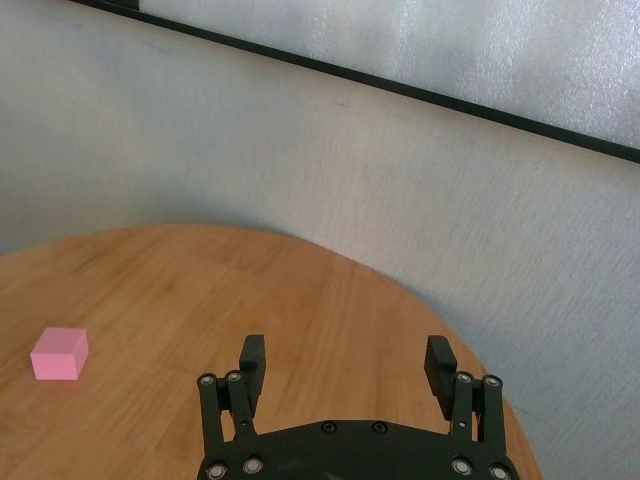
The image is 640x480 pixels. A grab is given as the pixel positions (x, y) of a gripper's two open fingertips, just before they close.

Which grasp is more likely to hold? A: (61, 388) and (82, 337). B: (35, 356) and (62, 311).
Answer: A

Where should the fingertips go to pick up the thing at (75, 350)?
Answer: [[28, 360], [97, 361]]

